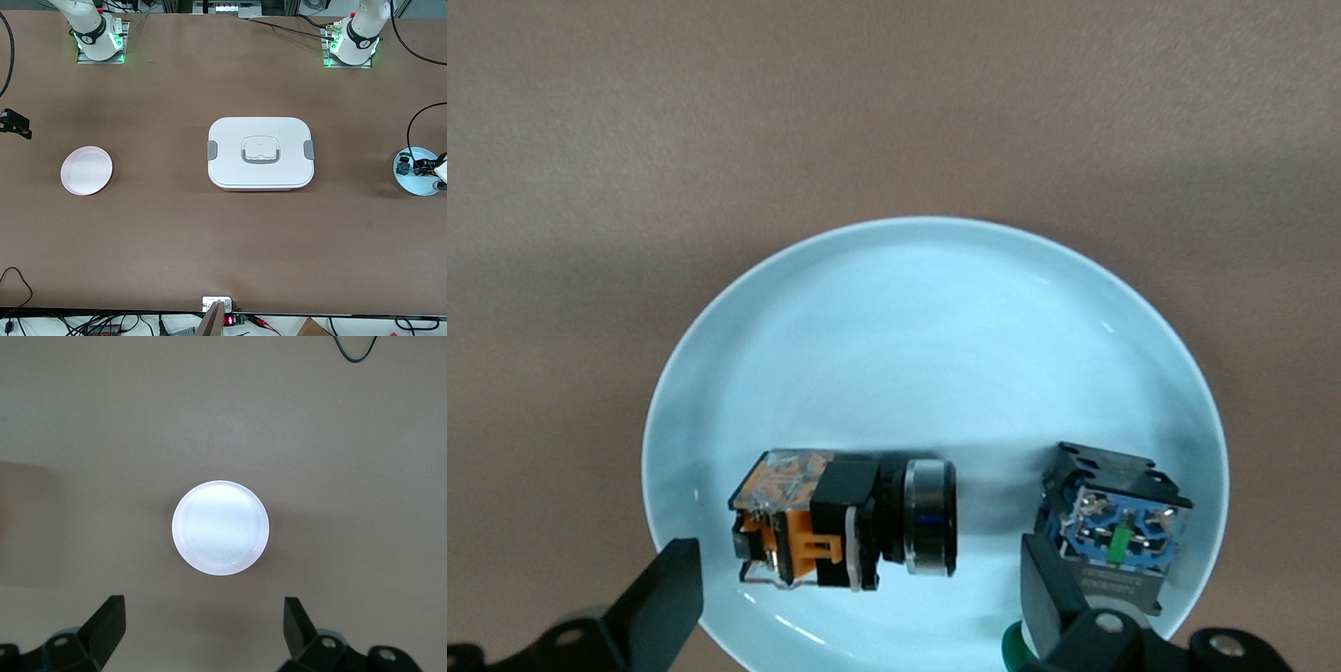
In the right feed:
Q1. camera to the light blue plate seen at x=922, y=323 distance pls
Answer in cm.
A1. Around 17.1 cm.

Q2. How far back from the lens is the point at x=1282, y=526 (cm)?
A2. The camera is 18.4 cm from the point at x=1282, y=526.

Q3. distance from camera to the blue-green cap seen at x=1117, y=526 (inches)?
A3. About 6.2 in from the camera.

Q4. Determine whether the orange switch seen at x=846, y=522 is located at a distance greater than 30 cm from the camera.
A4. No.

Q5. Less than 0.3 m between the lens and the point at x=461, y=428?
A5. Yes.

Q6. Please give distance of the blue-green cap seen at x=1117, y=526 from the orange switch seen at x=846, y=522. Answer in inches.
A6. Close to 3.1 in.

